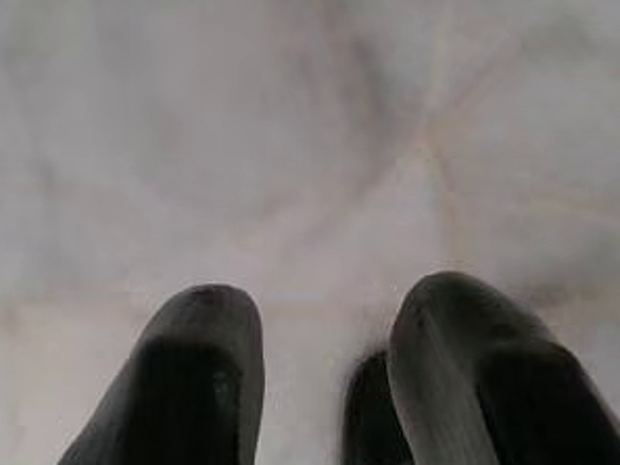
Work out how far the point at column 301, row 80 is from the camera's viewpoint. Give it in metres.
0.696 m
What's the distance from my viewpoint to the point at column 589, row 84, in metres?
0.673 m
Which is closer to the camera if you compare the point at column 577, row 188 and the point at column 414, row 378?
The point at column 414, row 378
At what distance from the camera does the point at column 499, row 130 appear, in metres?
0.676 m
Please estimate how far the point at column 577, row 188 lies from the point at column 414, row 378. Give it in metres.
0.605 m
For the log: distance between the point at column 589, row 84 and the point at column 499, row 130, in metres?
0.077 m
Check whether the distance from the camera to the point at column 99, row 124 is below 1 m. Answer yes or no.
Yes
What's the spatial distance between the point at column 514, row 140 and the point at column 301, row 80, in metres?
0.175 m
